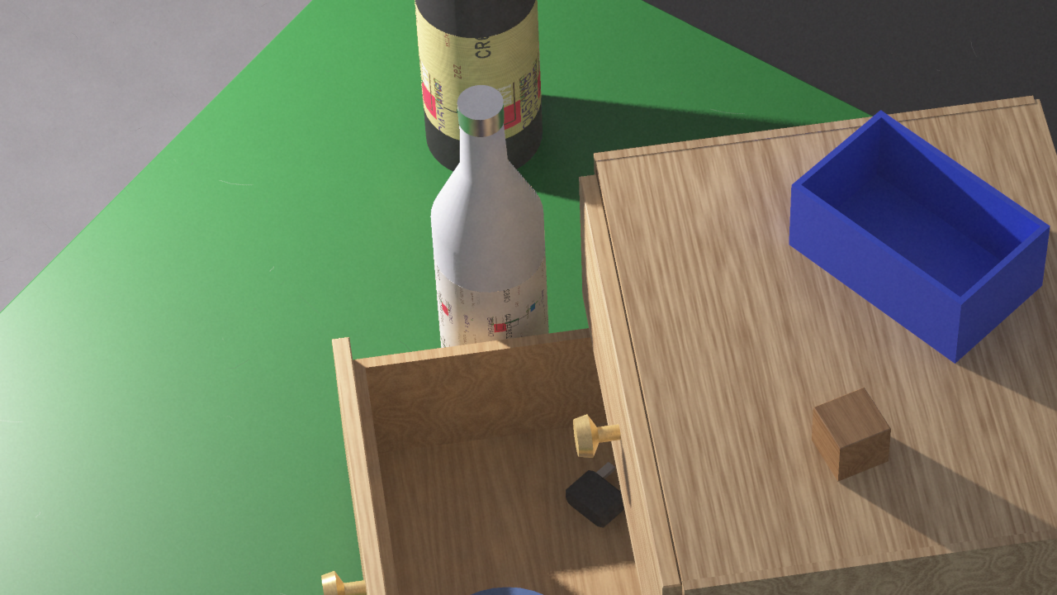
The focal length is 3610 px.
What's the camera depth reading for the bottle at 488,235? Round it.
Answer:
8 ft
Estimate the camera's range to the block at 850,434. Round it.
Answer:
7 ft
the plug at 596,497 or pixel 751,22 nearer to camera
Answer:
the plug at 596,497
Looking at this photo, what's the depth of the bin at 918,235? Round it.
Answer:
8 ft
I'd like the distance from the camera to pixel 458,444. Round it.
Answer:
8 ft
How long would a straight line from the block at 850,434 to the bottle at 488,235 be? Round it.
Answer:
1 ft
